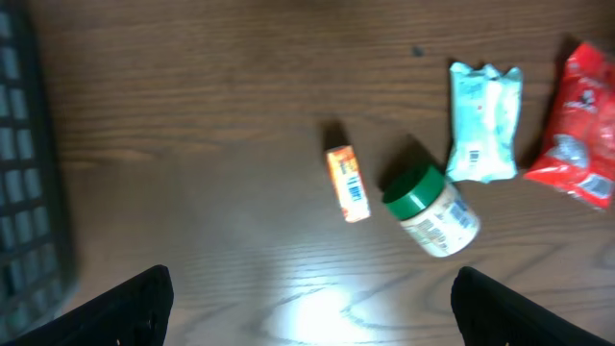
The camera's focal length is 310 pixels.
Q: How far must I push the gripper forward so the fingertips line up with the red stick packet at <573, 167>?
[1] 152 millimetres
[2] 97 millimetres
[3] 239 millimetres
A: [3]
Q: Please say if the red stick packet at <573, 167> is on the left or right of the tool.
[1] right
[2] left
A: [1]
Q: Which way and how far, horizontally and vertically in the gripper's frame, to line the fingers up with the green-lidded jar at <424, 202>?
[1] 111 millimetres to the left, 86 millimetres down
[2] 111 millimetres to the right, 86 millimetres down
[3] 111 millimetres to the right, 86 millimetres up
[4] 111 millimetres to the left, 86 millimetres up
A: [2]
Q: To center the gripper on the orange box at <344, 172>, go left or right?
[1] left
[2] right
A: [2]
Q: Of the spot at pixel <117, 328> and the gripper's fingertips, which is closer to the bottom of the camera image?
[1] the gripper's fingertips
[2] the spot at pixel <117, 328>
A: [2]
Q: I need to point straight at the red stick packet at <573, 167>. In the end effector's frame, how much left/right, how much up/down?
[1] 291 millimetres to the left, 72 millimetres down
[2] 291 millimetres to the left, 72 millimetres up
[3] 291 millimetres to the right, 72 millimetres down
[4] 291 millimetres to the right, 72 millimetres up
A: [3]
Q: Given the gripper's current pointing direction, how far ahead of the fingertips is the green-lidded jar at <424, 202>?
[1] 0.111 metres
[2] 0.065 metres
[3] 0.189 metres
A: [3]
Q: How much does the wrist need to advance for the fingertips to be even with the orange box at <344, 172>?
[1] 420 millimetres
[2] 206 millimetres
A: [2]
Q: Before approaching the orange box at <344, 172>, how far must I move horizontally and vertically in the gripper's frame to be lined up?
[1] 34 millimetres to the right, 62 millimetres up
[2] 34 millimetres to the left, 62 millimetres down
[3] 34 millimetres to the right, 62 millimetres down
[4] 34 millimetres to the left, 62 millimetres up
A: [3]
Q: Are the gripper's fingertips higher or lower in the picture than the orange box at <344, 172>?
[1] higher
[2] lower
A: [2]
